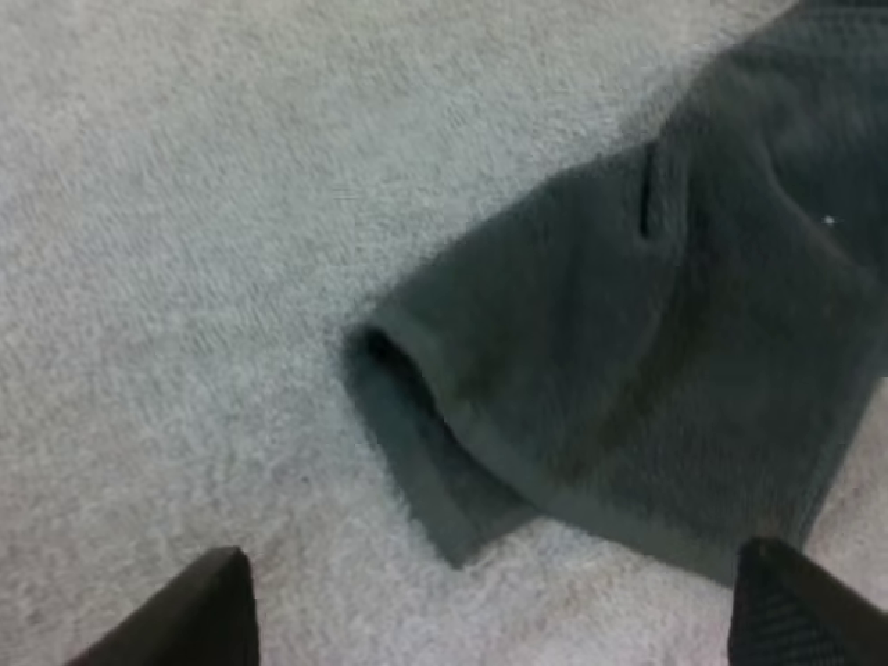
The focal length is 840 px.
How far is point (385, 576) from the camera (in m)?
0.25
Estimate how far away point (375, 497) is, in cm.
26.1
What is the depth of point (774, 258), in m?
0.30
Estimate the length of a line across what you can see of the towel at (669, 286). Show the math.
Actual size ≈ 14.8 cm
Opposite edges: (584, 166), (820, 498)
Size in pixels = √((820 − 584)² + (498 − 166)²) = 407 px
